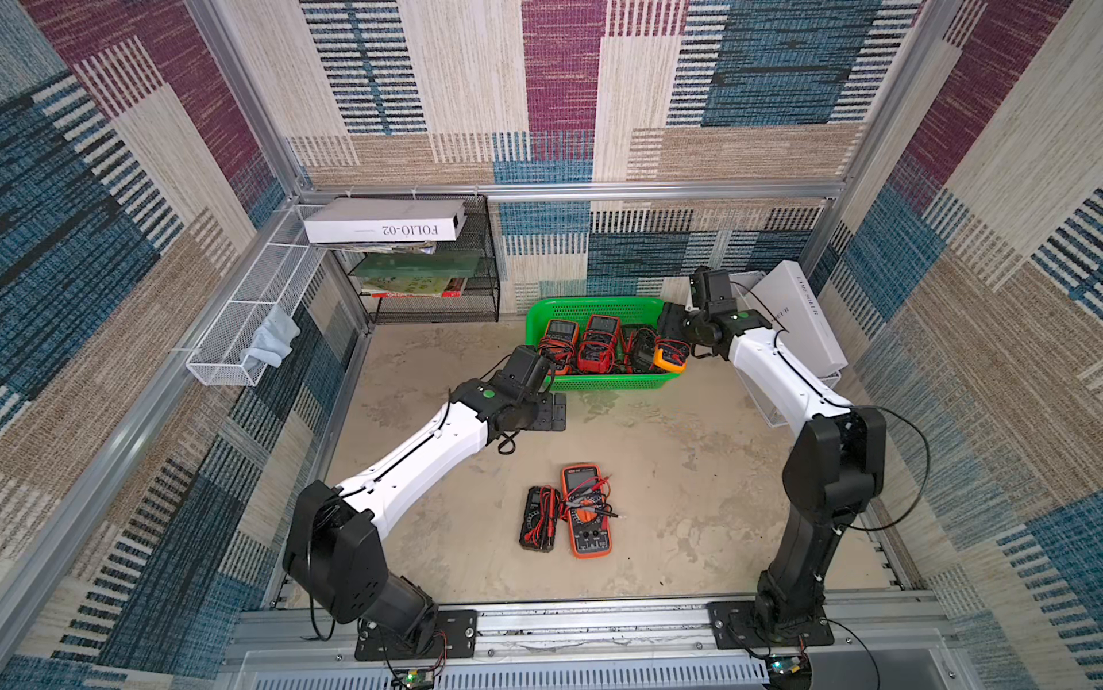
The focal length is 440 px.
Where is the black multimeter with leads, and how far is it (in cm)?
(543, 504), 85.5 cm
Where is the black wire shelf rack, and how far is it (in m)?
(458, 281), 1.061 m
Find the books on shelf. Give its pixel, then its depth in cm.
(380, 273), 94.2 cm
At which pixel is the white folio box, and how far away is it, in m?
(447, 216), 0.809 m
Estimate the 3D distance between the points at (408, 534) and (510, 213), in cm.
72.9
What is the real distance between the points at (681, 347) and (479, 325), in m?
0.576
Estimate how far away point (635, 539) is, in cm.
85.1
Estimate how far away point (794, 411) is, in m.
0.545
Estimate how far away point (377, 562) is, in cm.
44.5
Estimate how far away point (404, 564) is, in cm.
82.5
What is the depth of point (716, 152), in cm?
92.0
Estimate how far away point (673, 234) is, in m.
1.084
